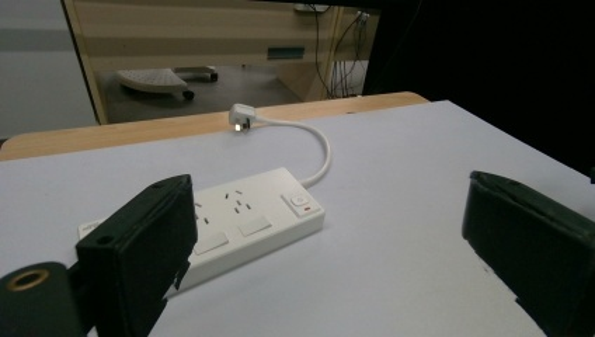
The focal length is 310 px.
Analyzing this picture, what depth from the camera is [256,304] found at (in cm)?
25.7

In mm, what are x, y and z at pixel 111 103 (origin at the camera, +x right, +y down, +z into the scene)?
(-1013, -357, 1646)

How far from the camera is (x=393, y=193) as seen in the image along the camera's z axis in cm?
40.2

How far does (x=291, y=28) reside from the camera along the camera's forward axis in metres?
1.52

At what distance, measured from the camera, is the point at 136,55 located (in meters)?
1.29

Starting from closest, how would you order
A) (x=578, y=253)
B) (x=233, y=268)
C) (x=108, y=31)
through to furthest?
(x=578, y=253)
(x=233, y=268)
(x=108, y=31)

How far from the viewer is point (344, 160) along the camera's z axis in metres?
0.45

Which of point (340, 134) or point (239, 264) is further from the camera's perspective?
point (340, 134)

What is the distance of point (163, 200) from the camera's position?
0.08 m

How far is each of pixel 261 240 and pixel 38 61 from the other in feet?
4.40

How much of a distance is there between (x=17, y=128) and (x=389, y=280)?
1560 millimetres

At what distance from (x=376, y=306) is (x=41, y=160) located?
15.84 inches

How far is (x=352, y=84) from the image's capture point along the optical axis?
6.337 feet

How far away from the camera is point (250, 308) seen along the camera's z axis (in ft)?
0.83

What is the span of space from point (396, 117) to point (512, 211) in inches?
21.51

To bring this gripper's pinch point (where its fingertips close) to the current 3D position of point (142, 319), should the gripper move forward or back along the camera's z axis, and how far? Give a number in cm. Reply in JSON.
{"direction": "back", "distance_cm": 4.8}

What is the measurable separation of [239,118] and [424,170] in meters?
0.29

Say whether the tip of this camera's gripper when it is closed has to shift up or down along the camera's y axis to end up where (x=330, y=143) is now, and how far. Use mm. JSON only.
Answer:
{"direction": "up", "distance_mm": 46}

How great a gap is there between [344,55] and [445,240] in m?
1.59

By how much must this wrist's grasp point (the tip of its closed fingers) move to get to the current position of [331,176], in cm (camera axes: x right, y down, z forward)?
(3.6, 0.3, 29.9)

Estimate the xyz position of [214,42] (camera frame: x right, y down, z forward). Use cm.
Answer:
(-38.6, -58.0, 139.8)

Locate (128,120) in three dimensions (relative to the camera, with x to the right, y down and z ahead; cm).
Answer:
(-85.9, -24.7, 153.6)

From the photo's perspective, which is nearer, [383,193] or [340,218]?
[340,218]

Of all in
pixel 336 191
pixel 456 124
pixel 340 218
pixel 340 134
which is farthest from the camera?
pixel 456 124

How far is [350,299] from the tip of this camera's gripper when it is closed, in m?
0.20

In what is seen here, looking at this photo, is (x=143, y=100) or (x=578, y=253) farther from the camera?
(x=143, y=100)

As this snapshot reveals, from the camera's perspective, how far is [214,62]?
145.4 centimetres
